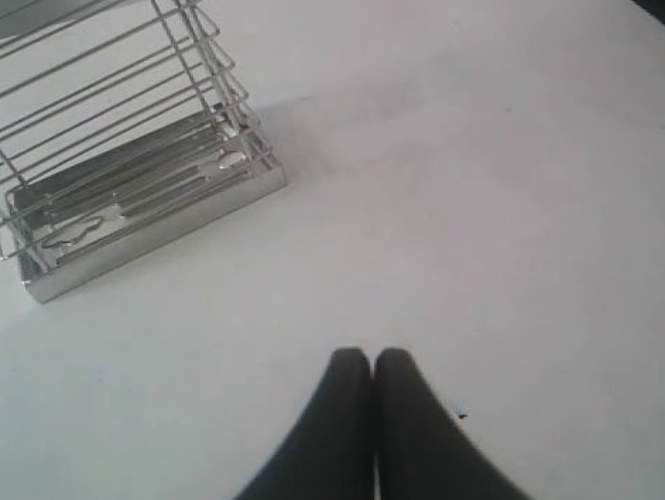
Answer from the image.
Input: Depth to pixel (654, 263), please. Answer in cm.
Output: 29.8 cm
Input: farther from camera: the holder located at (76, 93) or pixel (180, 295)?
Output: the holder located at (76, 93)
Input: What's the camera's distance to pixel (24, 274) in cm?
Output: 36.0 cm
